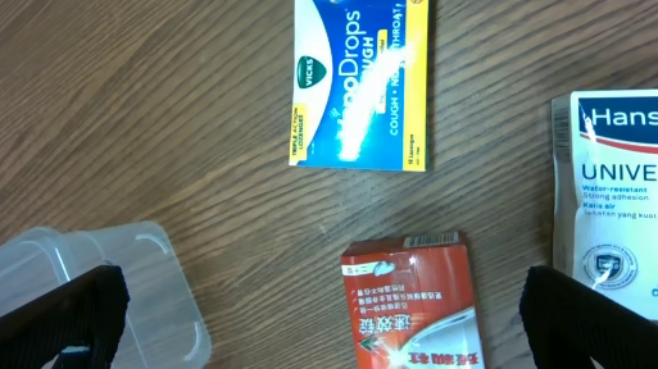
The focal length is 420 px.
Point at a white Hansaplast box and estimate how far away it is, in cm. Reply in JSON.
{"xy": [649, 203], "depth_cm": 18.6}
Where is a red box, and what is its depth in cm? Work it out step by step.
Position in the image: (412, 305)
Endpoints: (349, 312), (476, 298)
Apparent size = sqrt((476 - 349)**2 + (312 - 298)**2) = 128 px
Actual size ~ 6.9 cm
Depth = focal length * actual size / apparent size = 420 * 6.9 / 128 = 22.6 cm
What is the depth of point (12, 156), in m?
0.367
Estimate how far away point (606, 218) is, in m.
0.191
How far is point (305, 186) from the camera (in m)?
0.281
